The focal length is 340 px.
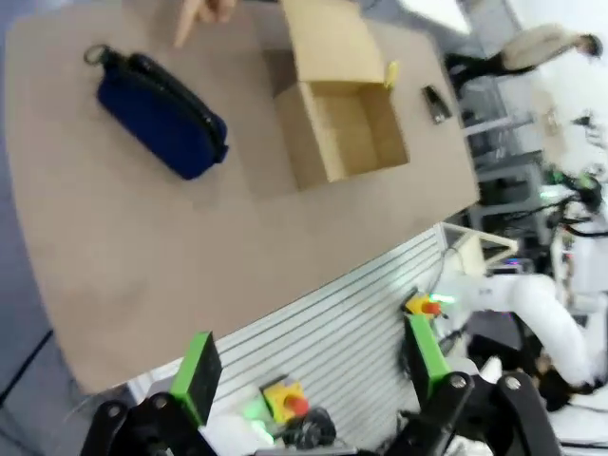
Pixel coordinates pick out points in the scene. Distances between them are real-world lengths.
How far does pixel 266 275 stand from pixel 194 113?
0.291 meters

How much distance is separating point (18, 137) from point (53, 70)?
0.114 metres

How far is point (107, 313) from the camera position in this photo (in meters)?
0.418

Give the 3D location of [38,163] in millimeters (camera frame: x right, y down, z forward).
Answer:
(-366, -95, 366)

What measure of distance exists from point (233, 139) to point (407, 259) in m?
0.673

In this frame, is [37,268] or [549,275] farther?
[549,275]

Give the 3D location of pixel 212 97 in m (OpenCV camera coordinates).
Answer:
(-0.155, -0.227, 0.533)

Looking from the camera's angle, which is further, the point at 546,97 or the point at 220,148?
the point at 546,97

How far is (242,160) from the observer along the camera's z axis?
0.562 m

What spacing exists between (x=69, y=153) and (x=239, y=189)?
10.90 inches

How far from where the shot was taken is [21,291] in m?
0.954

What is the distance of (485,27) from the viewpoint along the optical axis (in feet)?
10.713

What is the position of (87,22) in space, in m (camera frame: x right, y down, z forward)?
(-0.350, -0.339, 0.399)

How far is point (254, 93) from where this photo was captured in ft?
1.915

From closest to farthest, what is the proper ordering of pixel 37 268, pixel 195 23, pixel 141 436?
1. pixel 141 436
2. pixel 37 268
3. pixel 195 23

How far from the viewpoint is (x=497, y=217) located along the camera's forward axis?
98.74 inches

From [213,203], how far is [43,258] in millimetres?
273

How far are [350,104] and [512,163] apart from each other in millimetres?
2294

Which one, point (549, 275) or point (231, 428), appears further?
point (549, 275)

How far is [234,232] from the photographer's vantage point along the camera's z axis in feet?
1.792

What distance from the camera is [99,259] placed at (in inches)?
16.41

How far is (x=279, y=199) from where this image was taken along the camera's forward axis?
60.1 centimetres

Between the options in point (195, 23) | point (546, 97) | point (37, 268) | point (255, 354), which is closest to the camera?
point (37, 268)
